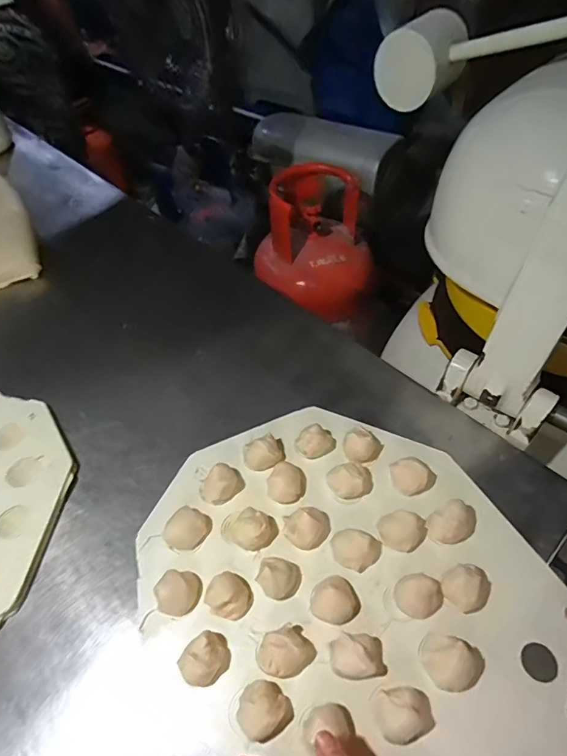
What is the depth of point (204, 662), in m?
0.438
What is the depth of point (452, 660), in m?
0.423
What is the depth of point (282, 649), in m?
0.439
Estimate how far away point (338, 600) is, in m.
0.463
